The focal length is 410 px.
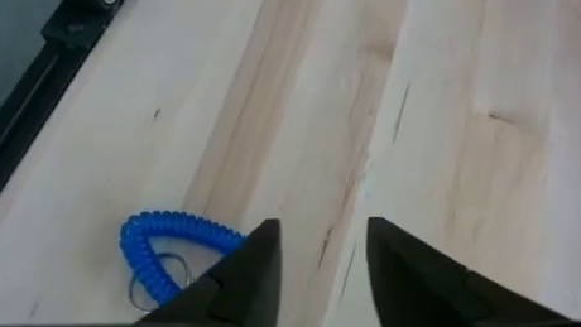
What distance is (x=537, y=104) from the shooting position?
0.224m

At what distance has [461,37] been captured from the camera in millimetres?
235

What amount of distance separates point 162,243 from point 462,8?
0.213 meters

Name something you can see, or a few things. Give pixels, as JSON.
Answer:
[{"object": "thin dark ring", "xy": [131, 287]}]

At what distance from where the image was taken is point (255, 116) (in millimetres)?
201

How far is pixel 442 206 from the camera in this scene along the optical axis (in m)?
0.195

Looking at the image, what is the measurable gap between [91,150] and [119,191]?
24 mm

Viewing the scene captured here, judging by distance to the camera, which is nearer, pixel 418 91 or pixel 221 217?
pixel 221 217

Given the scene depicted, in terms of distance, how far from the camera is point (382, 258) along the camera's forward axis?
92 millimetres

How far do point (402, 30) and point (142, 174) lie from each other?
159mm

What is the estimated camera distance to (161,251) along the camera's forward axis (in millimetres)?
171

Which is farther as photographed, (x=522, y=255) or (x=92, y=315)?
(x=522, y=255)

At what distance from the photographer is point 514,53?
0.235 meters

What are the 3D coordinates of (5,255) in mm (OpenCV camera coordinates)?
(-115, 37, 165)

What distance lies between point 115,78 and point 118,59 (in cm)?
1.1

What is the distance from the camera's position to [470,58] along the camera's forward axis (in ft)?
0.756

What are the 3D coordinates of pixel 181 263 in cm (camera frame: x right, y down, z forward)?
(-4.6, 4.2, 17.1)

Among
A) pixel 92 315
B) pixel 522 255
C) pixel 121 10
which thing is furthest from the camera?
pixel 121 10
